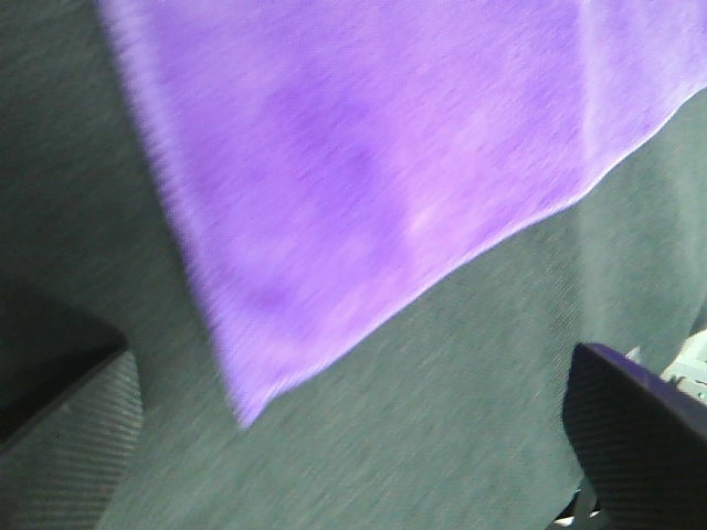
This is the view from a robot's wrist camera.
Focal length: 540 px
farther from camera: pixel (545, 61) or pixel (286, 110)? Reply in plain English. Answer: From the camera's viewpoint, the farther of pixel (545, 61) and pixel (286, 110) is pixel (545, 61).
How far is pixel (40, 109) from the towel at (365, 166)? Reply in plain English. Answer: The towel at (365, 166) lies at a distance from pixel (40, 109) of about 8.0 cm.
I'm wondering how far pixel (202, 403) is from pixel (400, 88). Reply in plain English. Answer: The 3D distance between pixel (400, 88) and pixel (202, 403) comes to 10.0 cm.
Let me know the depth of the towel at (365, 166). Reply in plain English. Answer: From where the picture was taken, the towel at (365, 166) is about 15.3 cm away.
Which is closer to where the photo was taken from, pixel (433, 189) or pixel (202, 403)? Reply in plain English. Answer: Comparing how far pixel (433, 189) and pixel (202, 403) are from the camera, the nearer is pixel (202, 403).
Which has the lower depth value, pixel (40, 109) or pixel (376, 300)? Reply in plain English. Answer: Between pixel (40, 109) and pixel (376, 300), the one closer to the camera is pixel (40, 109).
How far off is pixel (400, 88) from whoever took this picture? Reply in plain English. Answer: The depth of pixel (400, 88) is 15.5 cm.
